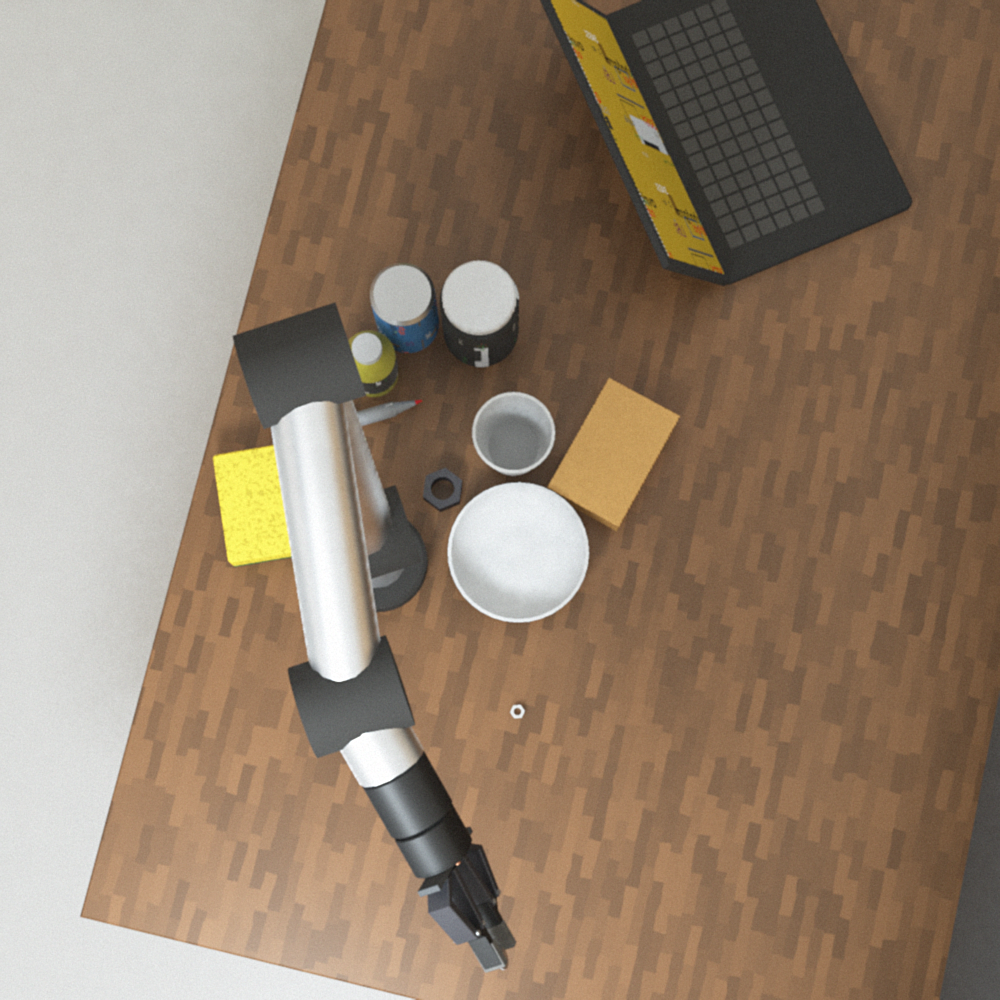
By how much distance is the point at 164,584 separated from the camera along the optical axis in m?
2.73

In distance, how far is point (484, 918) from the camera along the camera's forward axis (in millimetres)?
1682

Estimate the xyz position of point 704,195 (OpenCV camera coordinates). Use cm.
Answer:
(22.0, -32.7, 209.6)

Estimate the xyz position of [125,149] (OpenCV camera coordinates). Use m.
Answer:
(-0.543, -0.509, 2.832)

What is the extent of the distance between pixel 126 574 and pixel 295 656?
0.77m

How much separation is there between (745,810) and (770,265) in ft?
1.89

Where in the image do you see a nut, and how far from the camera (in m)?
(439, 477), 2.039 m

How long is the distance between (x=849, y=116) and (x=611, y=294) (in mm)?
324

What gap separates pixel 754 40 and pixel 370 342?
0.55 m

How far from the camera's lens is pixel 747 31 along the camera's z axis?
2.13 metres

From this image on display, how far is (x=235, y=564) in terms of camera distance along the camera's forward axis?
202.8 cm

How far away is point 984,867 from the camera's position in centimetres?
190.9

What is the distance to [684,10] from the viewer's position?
2131 millimetres

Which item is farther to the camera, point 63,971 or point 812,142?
point 63,971

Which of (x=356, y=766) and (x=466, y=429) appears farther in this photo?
(x=466, y=429)

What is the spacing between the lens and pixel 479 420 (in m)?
1.99

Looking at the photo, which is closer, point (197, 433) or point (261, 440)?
point (261, 440)

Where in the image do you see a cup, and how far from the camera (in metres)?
(513, 433), 2.062 metres

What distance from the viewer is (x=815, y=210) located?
6.863 ft
